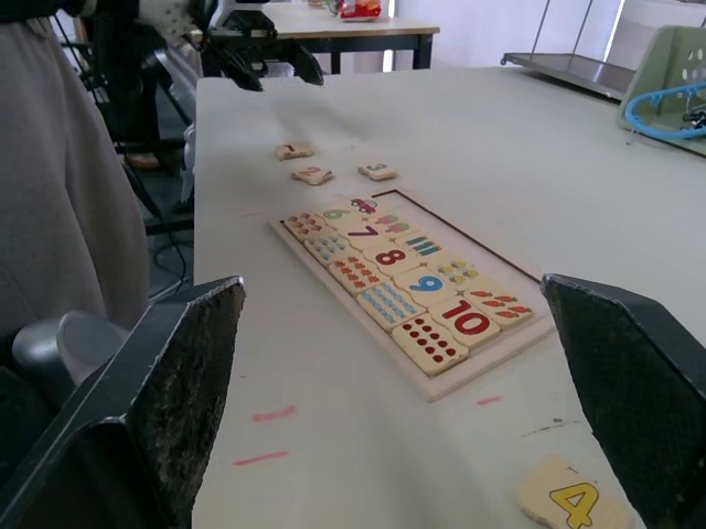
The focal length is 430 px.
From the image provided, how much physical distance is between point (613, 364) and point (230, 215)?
32.5 cm

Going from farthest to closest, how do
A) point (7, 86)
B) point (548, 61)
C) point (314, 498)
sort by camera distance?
point (548, 61) → point (7, 86) → point (314, 498)

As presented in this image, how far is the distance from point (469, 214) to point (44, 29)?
0.60 meters

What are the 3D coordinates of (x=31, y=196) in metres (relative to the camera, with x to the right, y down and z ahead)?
(-0.428, -0.087, 0.567)

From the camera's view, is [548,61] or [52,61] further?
[548,61]

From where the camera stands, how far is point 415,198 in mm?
376

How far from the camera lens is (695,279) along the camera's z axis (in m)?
0.28

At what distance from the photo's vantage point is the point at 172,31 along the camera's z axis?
44.0cm

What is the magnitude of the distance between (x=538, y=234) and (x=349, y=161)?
209mm

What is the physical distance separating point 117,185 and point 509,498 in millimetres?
798

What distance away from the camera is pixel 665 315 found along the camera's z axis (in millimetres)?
70

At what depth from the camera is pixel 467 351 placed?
226 mm

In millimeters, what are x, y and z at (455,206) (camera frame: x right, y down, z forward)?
(87, -47, 367)

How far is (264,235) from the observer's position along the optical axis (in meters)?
0.33

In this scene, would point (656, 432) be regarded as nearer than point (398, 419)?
Yes

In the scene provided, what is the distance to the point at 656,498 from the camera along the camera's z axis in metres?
0.07

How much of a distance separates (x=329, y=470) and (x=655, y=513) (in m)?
0.13

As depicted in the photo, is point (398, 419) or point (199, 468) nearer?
point (199, 468)

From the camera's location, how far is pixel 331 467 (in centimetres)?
17.9

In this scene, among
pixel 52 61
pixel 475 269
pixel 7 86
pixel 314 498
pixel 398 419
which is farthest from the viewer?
pixel 52 61

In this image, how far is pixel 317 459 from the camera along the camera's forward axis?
0.597 feet

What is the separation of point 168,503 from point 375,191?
0.35 metres

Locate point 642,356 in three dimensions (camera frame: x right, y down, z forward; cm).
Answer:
(4.6, 1.5, 6.8)
